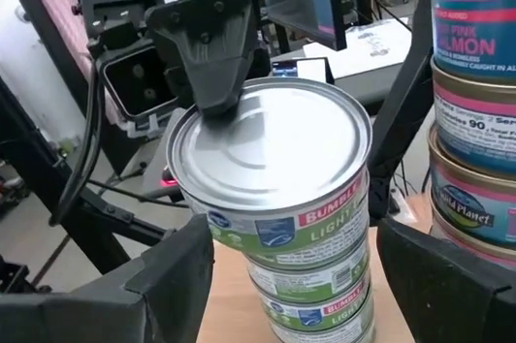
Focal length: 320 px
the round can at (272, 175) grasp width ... 83 mm
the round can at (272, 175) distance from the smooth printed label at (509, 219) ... 110 mm
